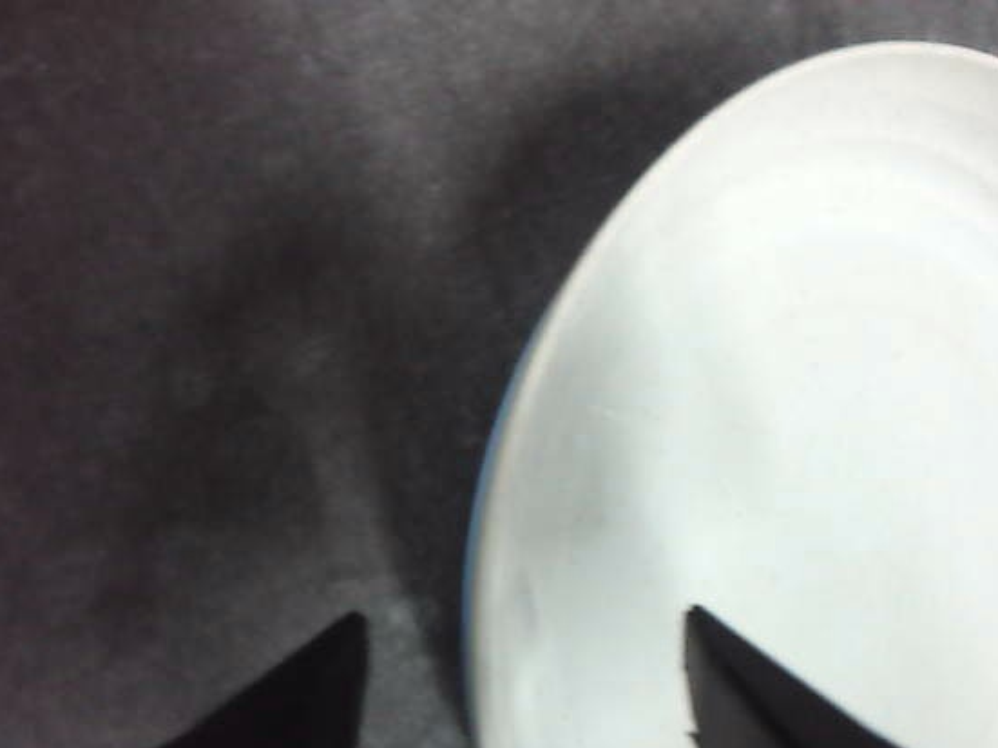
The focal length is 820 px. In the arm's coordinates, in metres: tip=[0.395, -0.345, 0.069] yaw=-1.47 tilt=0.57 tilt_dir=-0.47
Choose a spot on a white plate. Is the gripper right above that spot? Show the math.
White plate: pixel (801, 408)
Going straight down, the gripper lands at: (503, 622)
Error right in the image: about 0.071 m
Error up in the image: about 0.041 m
Image right, in the arm's axes = (cos(yaw), sin(yaw)) = (cos(-1.47), sin(-1.47)) = (0.101, -0.995)
Image up, in the arm's axes = (-sin(yaw), cos(yaw)) = (0.995, 0.101)
Move = error right * image right + error up * image up = 0.071 * (0.101, -0.995) + 0.041 * (0.995, 0.101) = (0.048, -0.067) m
Target = tip + move = (0.395, -0.345) + (0.048, -0.067) = (0.443, -0.412) m
Distance to move = sqrt(0.048^2 + (-0.067)^2) = 0.082 m
Lined up (within 0.02 m)? 0.082 >= 0.02, so no
